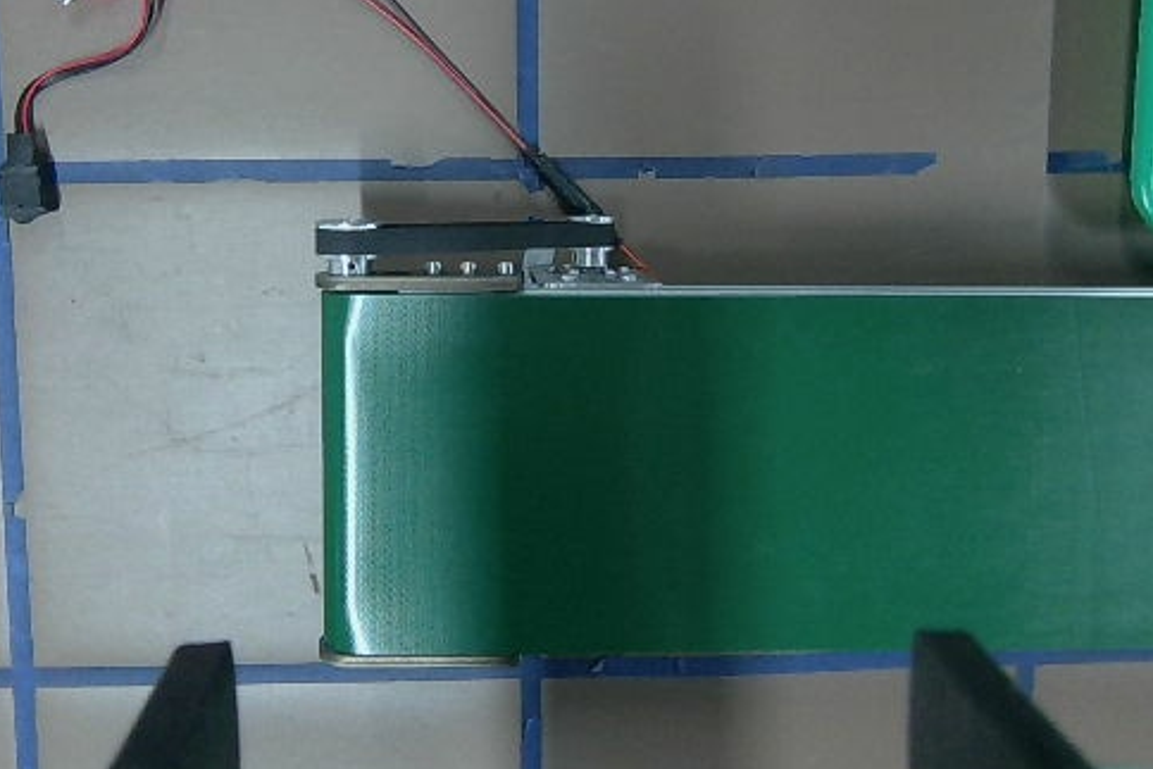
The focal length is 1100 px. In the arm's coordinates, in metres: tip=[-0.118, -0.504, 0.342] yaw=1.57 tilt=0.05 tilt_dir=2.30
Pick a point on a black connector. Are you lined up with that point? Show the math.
Black connector: at (29, 179)
Spot straight below the gripper: (490, 357)
Gap right in the image ≈ -0.195 m
Gap up in the image ≈ 0.074 m
Image right, in the arm's axes = (cos(yaw), sin(yaw)) = (cos(1.57), sin(1.57)) = (0.001, 1.000)
Image up, in the arm's axes = (-sin(yaw), cos(yaw)) = (-1.000, 0.001)
Move = gap right × image right + gap up × image up = -0.195 × (0.001, 1.000) + 0.074 × (-1.000, 0.001) = (-0.074, -0.195) m
Goal = tip + move = (-0.118, -0.504) + (-0.074, -0.195) = (-0.192, -0.699) m
Distance to move = √((-0.074)² + (-0.195)²) = 0.209 m
Lined up (within 0.02 m)? 0.209 ≥ 0.02, so no
